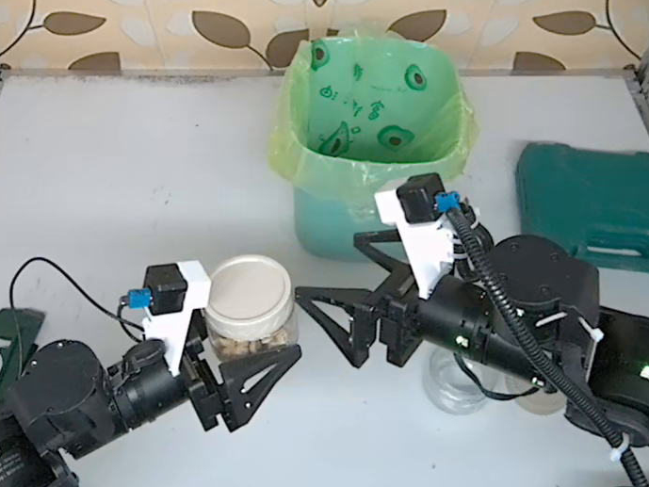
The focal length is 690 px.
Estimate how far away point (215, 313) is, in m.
0.58
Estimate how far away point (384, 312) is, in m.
0.54
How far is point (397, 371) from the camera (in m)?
0.55
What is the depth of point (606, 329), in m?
0.51
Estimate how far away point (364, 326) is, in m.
0.53
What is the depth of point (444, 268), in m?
0.59
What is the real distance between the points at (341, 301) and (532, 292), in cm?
14.9
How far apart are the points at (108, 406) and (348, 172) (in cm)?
36.5
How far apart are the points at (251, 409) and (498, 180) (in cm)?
63.3
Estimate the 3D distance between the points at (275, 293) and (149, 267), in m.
0.11
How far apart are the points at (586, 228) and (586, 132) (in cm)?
24.0
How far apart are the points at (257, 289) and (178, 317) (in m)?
0.07
